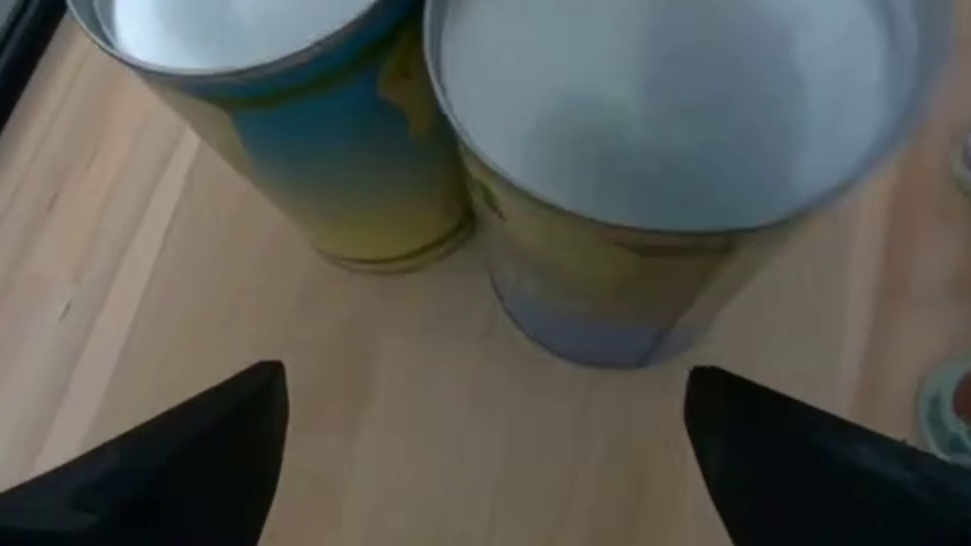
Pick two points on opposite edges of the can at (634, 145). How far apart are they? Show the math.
Real size ≈ 5.4 cm
Opposite edges: (462, 145), (894, 145)
Apparent size = 894 - 462 = 432 px
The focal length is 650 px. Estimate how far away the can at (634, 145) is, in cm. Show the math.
Depth = focal length * real size / apparent size = 650 * 5.4 / 432 = 8.1 cm
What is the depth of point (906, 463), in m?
0.072
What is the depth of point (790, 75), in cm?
8.3
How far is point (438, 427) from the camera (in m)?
0.173
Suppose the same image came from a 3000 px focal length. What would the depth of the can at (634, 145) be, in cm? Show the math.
Depth = focal length * real size / apparent size = 3000 * 5.4 / 432 = 37.5 cm
